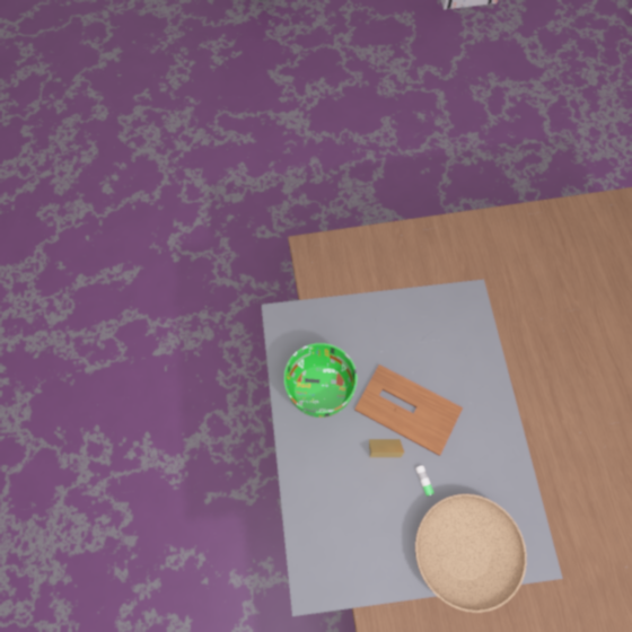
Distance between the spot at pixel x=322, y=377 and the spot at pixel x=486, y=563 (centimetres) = 42.4
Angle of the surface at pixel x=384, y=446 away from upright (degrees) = 37
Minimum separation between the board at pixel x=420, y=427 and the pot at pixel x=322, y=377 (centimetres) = 1.9
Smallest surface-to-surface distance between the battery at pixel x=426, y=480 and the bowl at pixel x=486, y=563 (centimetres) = 2.8
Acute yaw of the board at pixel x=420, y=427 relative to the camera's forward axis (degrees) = 61
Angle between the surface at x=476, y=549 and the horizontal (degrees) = 0
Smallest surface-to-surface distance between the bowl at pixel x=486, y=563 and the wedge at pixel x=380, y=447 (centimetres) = 9.8
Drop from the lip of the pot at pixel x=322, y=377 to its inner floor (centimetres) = 7.6
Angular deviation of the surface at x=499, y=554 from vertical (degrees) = 61
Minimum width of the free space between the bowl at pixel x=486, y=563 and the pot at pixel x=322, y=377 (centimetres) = 22.0
